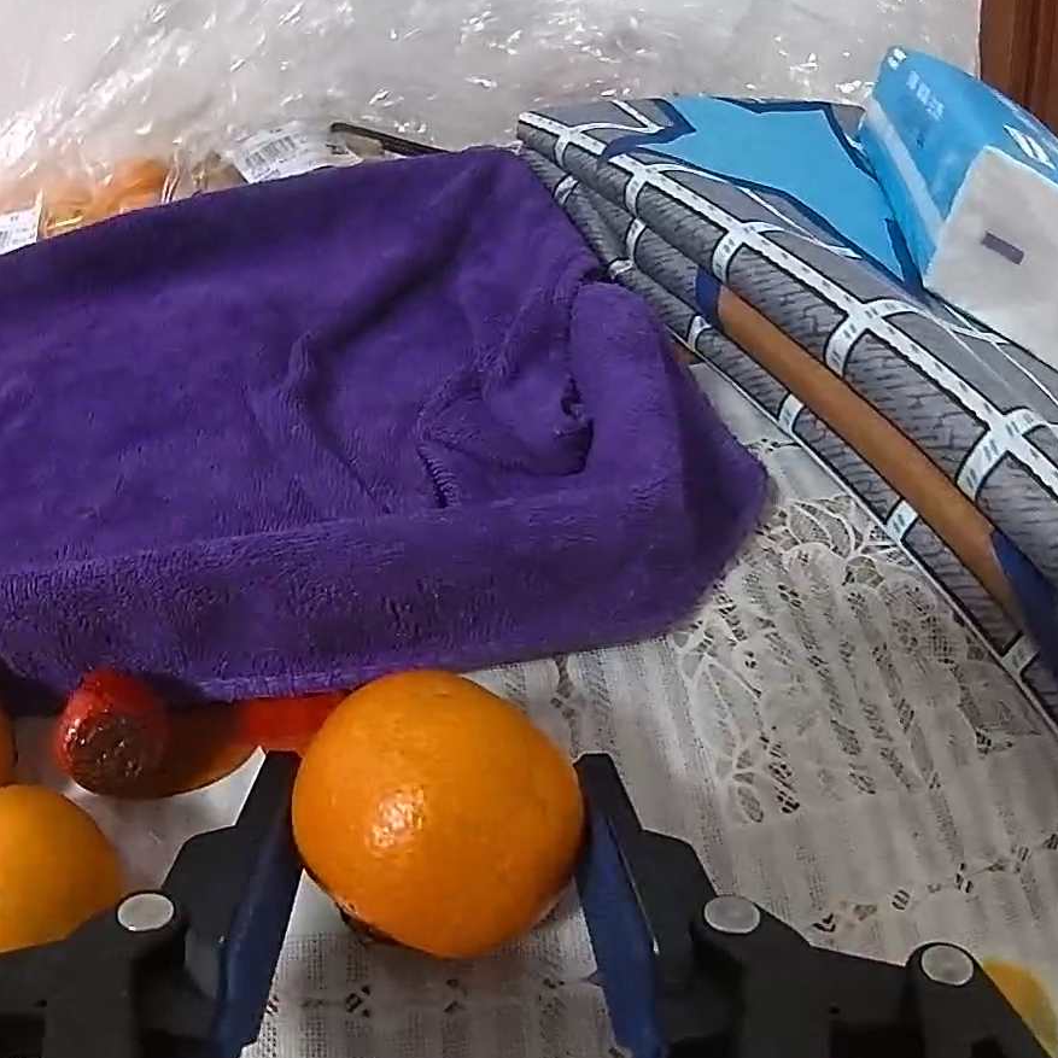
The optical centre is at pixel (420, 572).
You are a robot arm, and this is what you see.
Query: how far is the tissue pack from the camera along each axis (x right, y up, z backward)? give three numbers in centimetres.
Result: (16.7, 10.1, -14.8)
